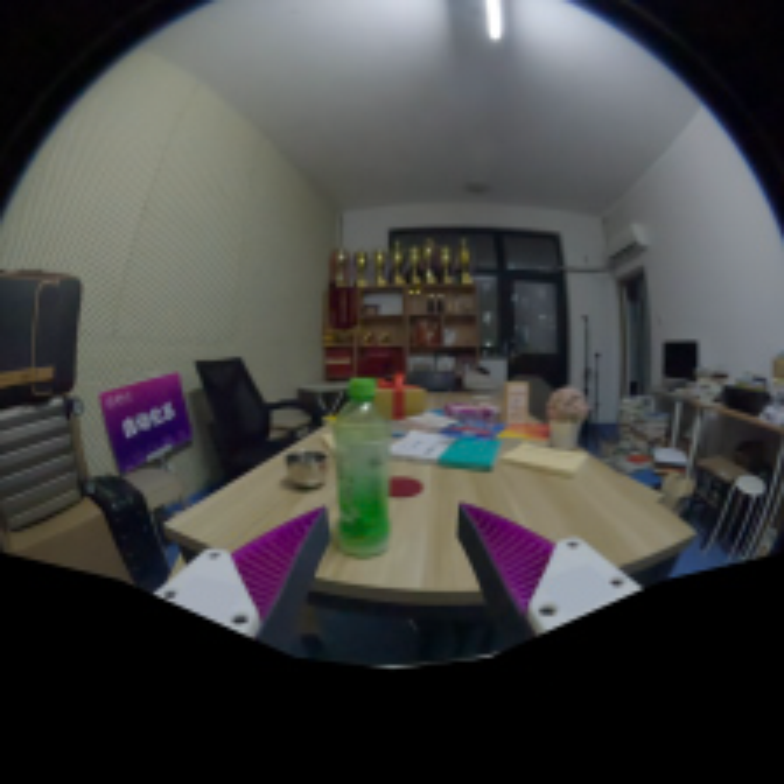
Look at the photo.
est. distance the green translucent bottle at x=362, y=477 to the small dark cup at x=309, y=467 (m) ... 0.229
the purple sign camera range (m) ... 1.204
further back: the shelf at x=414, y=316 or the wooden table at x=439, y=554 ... shelf
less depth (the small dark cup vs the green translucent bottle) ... green translucent bottle
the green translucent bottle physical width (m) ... 0.055
